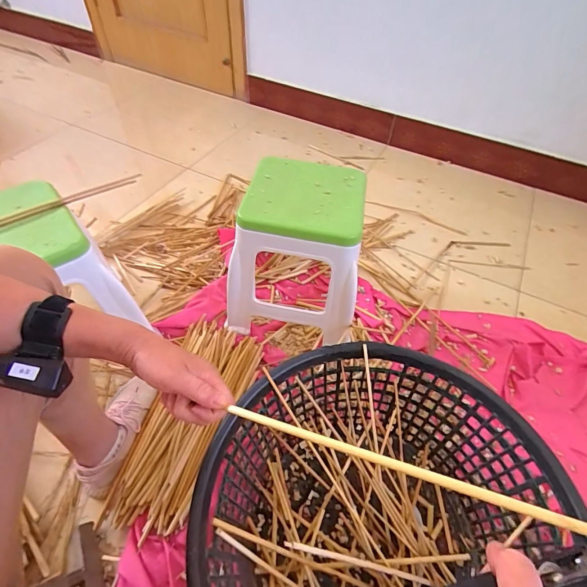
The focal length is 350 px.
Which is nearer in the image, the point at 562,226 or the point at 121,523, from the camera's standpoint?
the point at 121,523

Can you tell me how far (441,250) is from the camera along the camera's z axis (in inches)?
43.23

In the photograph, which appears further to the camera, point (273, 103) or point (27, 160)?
point (273, 103)

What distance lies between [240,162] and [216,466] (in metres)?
1.148

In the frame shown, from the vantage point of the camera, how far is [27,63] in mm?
2011

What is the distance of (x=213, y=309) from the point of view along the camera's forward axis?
0.886 metres

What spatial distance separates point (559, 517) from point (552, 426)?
684 mm

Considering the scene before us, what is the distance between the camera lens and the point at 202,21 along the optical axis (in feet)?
5.385

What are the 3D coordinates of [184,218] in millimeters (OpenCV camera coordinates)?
(-359, -248, 1151)

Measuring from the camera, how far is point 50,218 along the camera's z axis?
0.640 m

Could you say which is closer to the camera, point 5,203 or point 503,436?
point 503,436

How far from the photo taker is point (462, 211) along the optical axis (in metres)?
1.229

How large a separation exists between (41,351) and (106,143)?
1388mm

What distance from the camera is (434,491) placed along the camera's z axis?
0.647 metres

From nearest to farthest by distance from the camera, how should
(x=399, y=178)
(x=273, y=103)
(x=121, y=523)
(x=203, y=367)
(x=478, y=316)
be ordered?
(x=203, y=367), (x=121, y=523), (x=478, y=316), (x=399, y=178), (x=273, y=103)

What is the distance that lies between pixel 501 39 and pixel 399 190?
497 mm

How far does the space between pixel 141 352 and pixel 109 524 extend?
0.460 m

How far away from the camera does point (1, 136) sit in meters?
1.448

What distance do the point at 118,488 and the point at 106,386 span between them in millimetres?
235

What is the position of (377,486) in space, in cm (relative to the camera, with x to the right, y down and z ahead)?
(14.0, 32.2, 58.4)

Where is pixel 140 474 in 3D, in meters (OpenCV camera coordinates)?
(-0.280, 0.330, 0.641)

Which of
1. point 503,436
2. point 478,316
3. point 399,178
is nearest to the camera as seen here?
point 503,436

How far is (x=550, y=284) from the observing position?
1018mm
